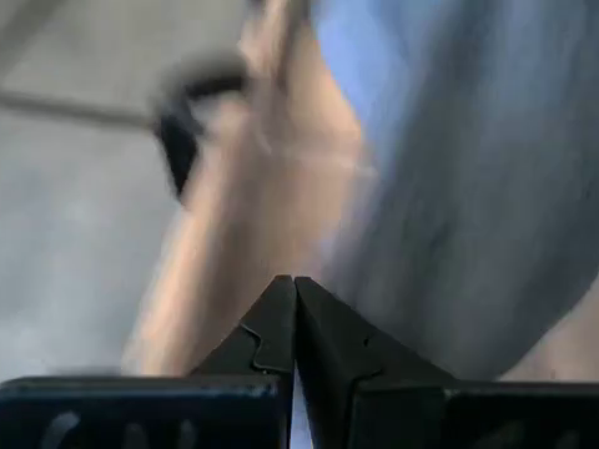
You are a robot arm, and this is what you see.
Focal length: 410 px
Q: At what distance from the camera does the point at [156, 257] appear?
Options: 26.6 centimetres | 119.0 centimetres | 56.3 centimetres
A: 119.0 centimetres
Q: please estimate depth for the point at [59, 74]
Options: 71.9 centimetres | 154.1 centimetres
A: 154.1 centimetres
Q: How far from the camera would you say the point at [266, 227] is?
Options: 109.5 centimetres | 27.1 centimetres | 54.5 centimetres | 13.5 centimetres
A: 27.1 centimetres
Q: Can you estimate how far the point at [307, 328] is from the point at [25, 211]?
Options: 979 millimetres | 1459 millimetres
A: 1459 millimetres
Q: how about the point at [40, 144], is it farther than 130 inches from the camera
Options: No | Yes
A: No
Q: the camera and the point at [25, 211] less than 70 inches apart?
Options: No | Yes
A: Yes
